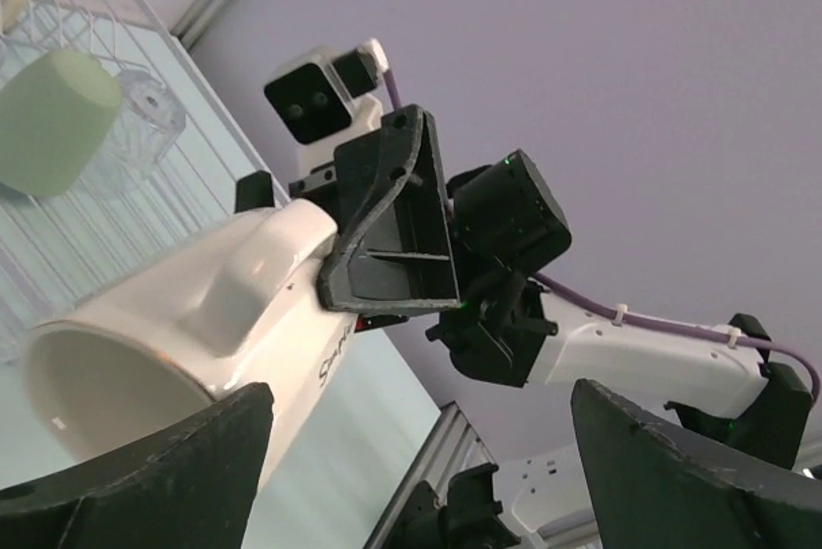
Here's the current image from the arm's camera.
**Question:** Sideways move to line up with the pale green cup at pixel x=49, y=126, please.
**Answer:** 281mm to the left

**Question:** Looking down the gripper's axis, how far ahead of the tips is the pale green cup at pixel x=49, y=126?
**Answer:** 289mm

